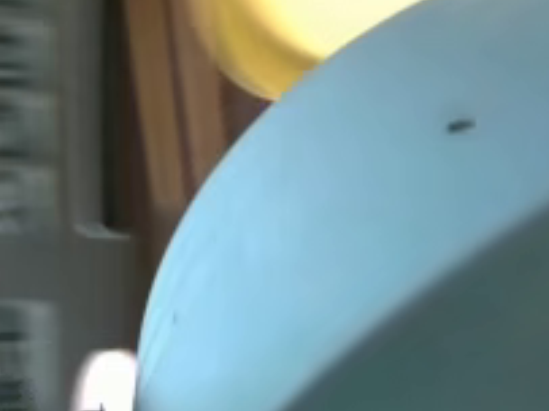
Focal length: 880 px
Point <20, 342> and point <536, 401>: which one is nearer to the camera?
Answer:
Point <536, 401> is nearer.
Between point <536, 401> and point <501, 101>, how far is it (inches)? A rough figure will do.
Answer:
They're about 3 in apart.
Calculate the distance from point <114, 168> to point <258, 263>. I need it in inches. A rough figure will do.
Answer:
I'd say 16 in.
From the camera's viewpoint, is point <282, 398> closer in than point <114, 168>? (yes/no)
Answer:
Yes
